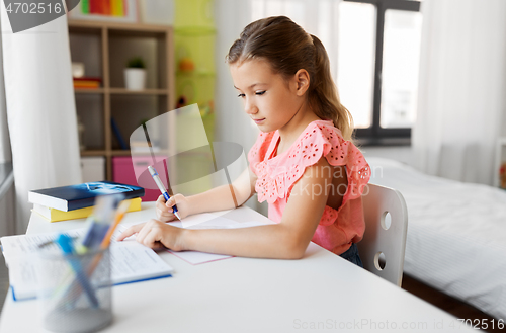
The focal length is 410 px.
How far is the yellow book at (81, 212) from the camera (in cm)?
95.0
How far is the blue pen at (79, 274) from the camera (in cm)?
45.6
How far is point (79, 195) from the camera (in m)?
0.988
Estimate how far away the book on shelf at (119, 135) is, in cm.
226.4
